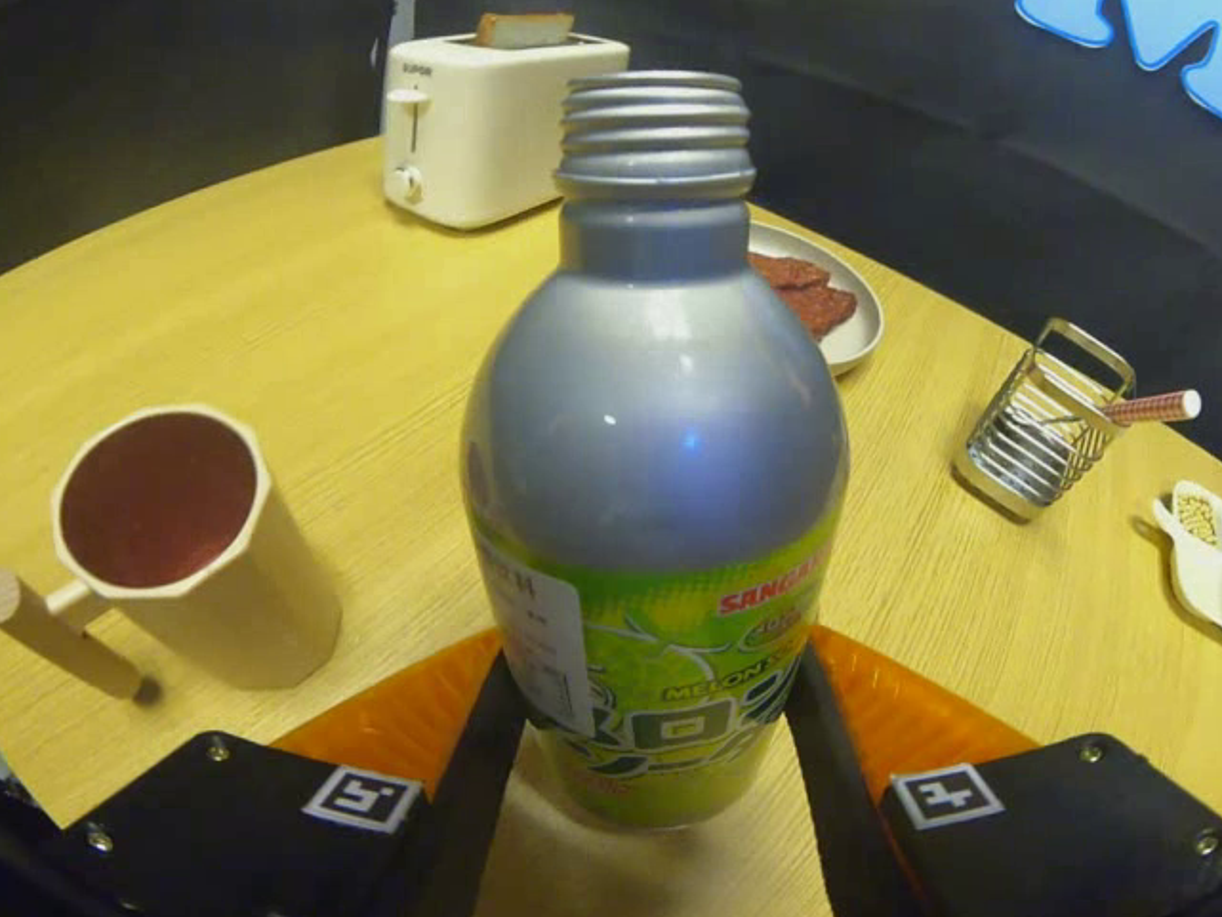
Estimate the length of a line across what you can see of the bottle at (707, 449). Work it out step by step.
True size ≈ 5.7 cm
Edge pixels: (464, 449), (847, 449)
Apparent size = 847 - 464 = 383 px
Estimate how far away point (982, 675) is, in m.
0.245
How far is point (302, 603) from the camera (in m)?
0.191
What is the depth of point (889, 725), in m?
0.093
